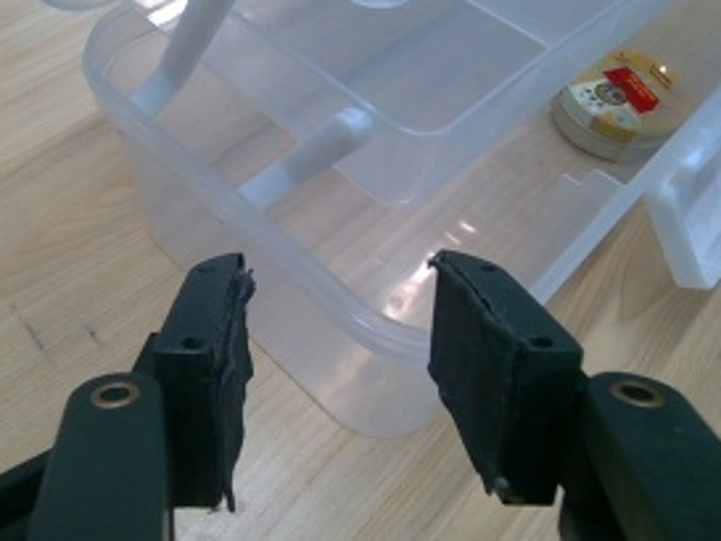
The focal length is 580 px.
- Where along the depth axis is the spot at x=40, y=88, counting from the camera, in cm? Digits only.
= 32.7
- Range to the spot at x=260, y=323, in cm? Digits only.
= 26.4
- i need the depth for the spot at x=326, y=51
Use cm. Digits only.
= 37.4
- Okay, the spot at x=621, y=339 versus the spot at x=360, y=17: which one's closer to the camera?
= spot at x=621, y=339
